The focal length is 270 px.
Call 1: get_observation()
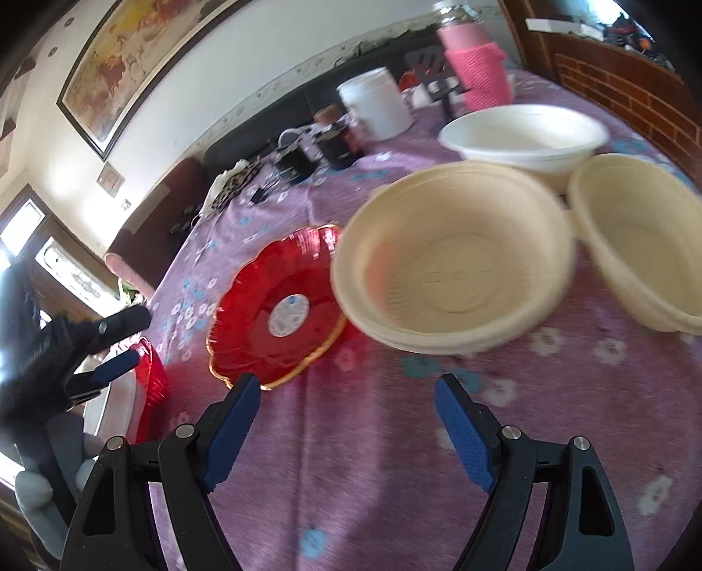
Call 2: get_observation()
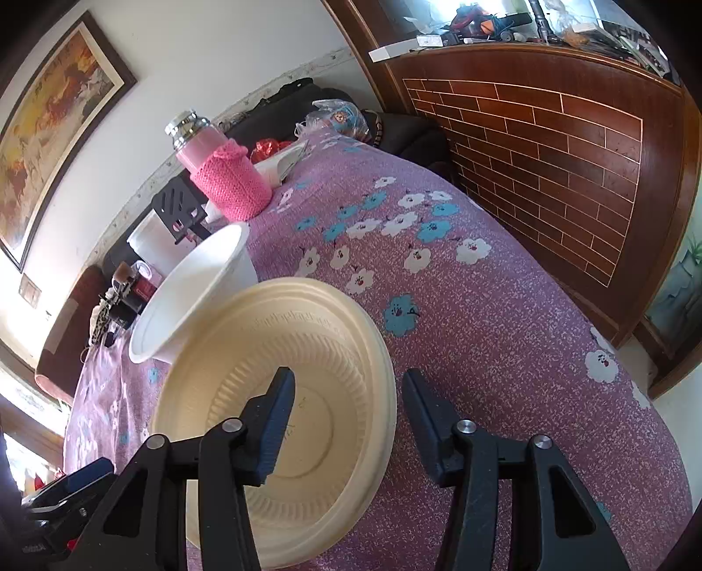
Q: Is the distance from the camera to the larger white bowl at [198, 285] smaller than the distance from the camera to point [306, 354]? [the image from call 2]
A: no
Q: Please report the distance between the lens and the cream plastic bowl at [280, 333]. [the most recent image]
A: It's 15.2 centimetres away.
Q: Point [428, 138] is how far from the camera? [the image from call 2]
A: Around 84.5 centimetres.
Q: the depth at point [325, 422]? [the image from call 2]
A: The camera is 13.3 centimetres from point [325, 422].
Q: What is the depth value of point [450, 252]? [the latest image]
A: Estimated at 14.4 centimetres.
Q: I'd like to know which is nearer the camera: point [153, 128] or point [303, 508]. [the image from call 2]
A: Point [303, 508] is the nearer one.
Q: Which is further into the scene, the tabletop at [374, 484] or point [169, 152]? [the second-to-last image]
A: The farther one is point [169, 152].
